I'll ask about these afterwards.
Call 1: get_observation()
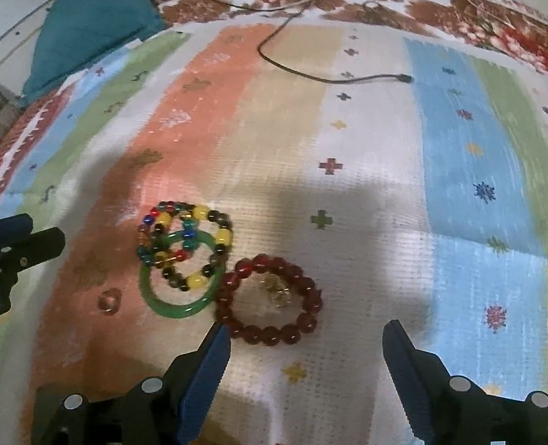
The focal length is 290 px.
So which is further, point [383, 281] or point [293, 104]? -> point [293, 104]
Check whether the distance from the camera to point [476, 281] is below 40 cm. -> yes
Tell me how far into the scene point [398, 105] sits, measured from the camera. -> 28.3 cm
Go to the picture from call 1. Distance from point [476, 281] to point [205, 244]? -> 20.7 cm
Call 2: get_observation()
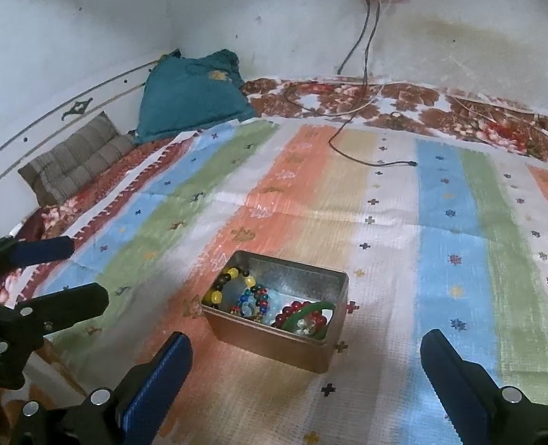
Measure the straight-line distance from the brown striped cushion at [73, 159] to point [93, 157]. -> 6.9 cm
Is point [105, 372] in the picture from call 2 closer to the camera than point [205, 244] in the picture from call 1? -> no
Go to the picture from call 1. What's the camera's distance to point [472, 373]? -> 14.1 cm
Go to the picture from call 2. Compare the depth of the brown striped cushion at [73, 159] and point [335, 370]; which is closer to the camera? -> point [335, 370]
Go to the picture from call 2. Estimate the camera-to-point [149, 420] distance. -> 7.0 cm
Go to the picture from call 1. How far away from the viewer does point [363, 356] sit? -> 16.3 cm
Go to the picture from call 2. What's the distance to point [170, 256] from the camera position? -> 44.5 cm
